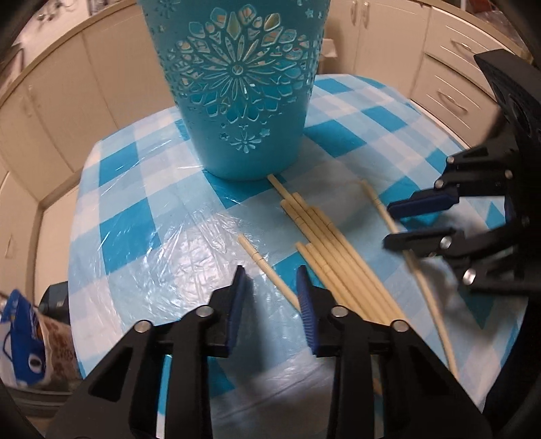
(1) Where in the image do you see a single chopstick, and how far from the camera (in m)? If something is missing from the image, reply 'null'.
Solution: (x=266, y=267), 0.13 m
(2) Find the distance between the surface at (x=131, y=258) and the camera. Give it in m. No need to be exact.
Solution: 0.13 m
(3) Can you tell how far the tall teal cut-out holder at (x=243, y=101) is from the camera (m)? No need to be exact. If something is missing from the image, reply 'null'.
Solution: 0.11 m
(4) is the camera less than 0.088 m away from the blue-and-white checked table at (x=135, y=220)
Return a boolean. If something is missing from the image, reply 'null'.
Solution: false
